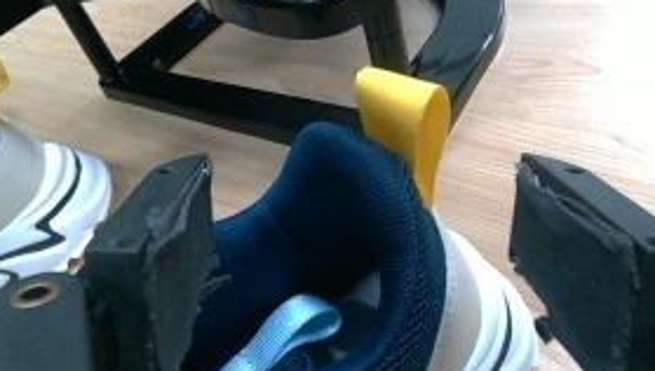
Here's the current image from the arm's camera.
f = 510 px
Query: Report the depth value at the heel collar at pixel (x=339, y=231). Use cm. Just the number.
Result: 14.7
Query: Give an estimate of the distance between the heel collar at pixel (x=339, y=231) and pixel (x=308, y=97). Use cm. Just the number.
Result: 18.8
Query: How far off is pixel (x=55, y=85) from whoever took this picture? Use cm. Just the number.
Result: 42.3
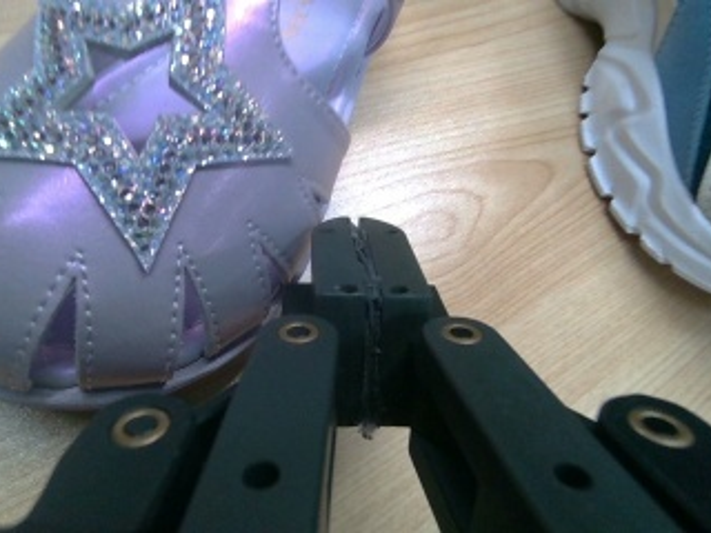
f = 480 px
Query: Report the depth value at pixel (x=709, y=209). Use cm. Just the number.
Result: 15.1
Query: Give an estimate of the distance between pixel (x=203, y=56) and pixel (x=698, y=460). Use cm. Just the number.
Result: 9.3
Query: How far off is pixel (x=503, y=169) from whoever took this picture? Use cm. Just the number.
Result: 16.6
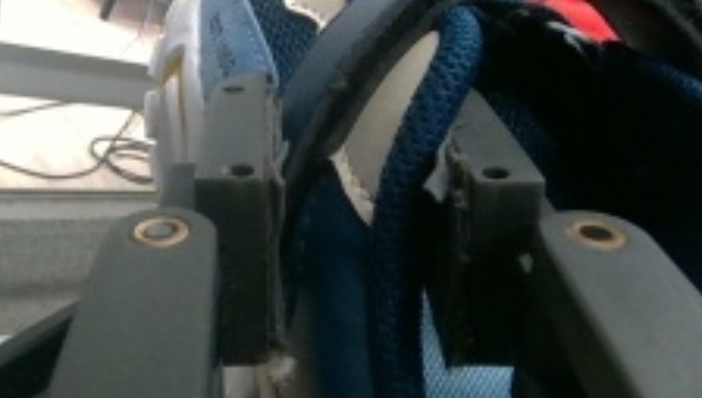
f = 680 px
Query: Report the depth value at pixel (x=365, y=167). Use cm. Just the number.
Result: 9.6
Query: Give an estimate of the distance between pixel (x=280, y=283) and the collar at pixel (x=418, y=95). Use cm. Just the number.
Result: 3.2
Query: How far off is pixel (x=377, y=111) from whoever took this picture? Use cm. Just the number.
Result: 9.6
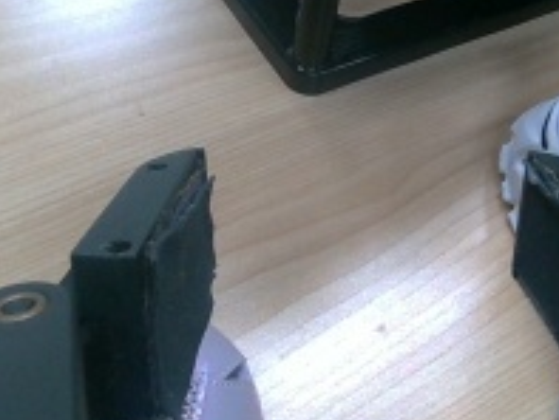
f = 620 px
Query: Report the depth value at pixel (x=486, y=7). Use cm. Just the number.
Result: 32.1
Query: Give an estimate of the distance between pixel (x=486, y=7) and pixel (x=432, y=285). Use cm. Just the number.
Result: 17.0
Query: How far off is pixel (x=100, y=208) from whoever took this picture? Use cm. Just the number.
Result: 24.4
